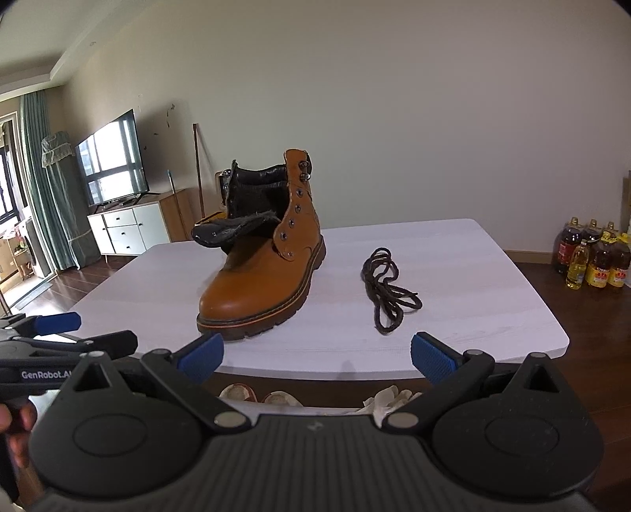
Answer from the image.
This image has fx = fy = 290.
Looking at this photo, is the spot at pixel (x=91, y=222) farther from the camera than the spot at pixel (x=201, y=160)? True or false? True.
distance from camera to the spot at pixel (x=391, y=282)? 369 mm.
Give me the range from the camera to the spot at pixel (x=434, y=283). 348 mm.
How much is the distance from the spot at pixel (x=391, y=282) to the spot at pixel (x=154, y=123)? 2338 mm.
